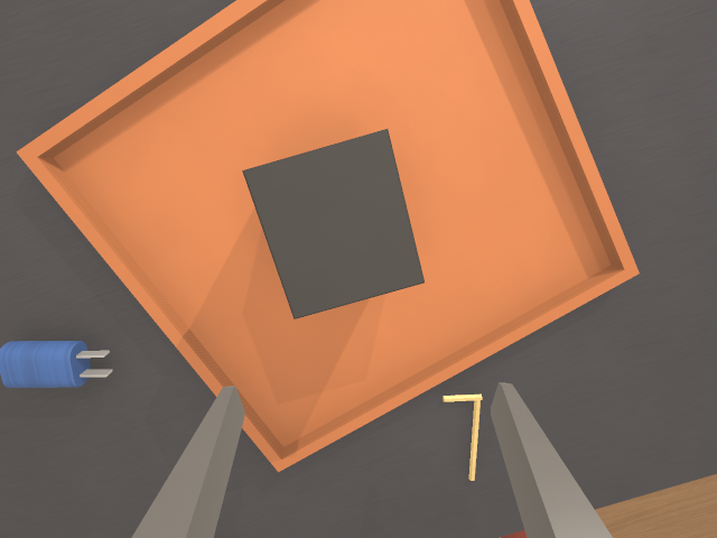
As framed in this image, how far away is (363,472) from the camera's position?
27.1 centimetres

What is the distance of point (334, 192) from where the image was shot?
0.465ft

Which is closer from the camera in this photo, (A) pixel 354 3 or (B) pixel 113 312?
(A) pixel 354 3

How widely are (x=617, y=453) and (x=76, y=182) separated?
1.296ft

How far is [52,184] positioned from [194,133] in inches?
3.00

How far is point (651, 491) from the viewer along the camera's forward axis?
290 millimetres

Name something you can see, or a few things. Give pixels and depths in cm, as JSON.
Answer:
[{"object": "tray", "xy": [313, 86], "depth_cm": 20.2}, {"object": "charger", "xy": [47, 363], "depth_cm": 21.9}, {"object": "box", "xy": [336, 223], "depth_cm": 14.5}, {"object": "hex key", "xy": [475, 426], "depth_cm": 26.1}]

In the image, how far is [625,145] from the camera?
0.222 metres

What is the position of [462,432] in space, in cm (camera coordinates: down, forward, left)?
(11.4, 26.7, -7.2)

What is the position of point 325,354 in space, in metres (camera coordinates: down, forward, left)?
(0.055, 0.242, 0.021)

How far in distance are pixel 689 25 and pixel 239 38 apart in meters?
0.241

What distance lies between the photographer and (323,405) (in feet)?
0.826

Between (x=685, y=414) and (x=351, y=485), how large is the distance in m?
0.244

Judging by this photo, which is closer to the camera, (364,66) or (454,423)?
(364,66)

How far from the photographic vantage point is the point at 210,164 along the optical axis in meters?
0.209

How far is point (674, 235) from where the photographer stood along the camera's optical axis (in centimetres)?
23.8

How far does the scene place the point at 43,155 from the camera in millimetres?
195

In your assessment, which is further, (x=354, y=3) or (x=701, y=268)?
(x=701, y=268)
